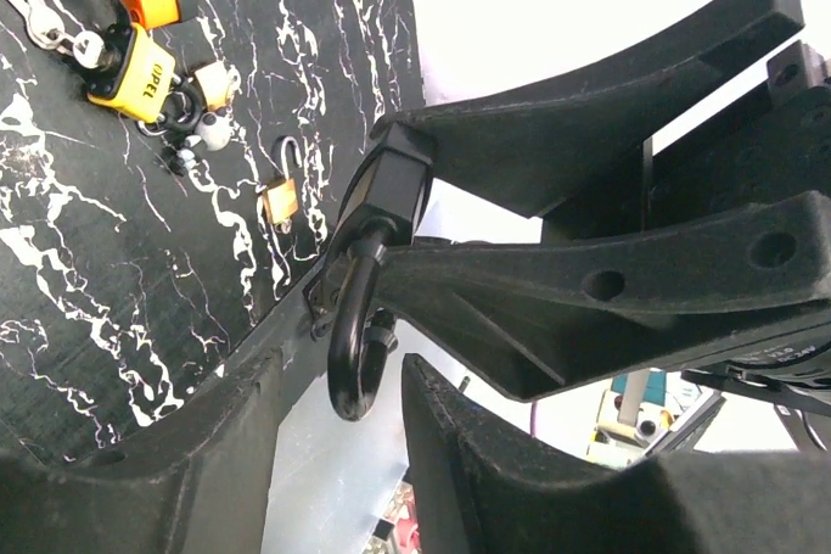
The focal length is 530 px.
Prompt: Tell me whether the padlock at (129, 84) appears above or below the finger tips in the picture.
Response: above

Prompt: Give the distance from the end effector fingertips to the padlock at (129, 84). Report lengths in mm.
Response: ~242mm

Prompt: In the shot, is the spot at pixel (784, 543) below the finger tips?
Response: yes

